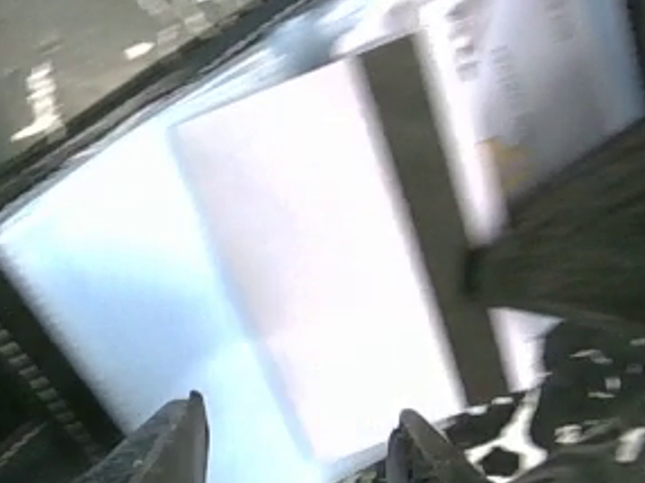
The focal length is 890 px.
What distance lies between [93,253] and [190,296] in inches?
0.81

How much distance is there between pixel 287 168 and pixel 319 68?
19 millimetres

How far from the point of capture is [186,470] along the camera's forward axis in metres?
0.126

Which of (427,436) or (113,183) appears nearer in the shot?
(427,436)

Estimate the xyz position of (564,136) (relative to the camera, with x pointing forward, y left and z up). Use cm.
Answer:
(19.7, -5.3, 2.3)

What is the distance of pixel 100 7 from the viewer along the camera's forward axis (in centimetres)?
15.2

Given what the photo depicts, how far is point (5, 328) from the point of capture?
157 mm

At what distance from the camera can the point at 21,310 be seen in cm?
15.6

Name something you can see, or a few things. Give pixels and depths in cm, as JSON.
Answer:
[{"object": "card holder", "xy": [278, 265], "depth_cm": 17.3}]

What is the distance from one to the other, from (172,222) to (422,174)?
5.1 cm

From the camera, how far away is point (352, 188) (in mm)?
173

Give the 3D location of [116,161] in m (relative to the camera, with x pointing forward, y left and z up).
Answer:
(0.154, 0.036, 0.014)

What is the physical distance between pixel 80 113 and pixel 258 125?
3.1cm

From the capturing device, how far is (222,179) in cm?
16.3

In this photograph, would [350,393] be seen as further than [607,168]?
Yes

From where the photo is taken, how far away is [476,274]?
0.176m

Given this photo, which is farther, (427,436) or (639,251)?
(639,251)

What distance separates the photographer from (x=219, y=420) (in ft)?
0.579
